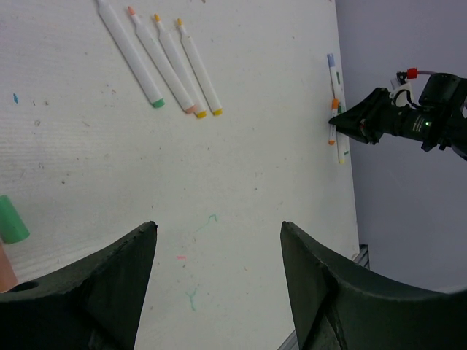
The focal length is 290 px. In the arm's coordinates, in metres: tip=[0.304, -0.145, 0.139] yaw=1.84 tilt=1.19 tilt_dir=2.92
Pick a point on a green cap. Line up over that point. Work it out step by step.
Green cap: at (13, 231)
Spot straight below the gripper: (103, 219)
Error right in the picture ≈ -0.062 m
Error up in the picture ≈ -0.007 m
Picture right, in the arm's axes = (cos(yaw), sin(yaw)) = (cos(1.84), sin(1.84)) = (-0.266, 0.964)
Picture up, in the arm's axes = (-sin(yaw), cos(yaw)) = (-0.964, -0.266)
Move = error right × picture right + error up × picture up = -0.062 × (-0.266, 0.964) + (-0.007) × (-0.964, -0.266) = (0.023, -0.058) m
New position = tip + move = (0.304, -0.145) + (0.023, -0.058) = (0.327, -0.203) m
Length of the move = √(0.023² + (-0.058)²) = 0.062 m
Already lined up (within 0.02 m)? 0.062 ≥ 0.02, so no
